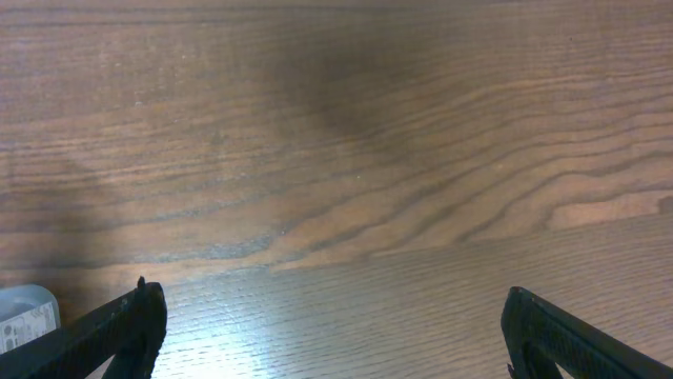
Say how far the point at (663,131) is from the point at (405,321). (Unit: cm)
27.4 centimeters
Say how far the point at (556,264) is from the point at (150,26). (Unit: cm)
36.5 centimeters
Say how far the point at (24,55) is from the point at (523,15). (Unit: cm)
38.7 centimeters
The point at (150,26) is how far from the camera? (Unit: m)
0.253 meters
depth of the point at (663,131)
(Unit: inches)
11.4 inches
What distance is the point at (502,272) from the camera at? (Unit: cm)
26.7 centimeters
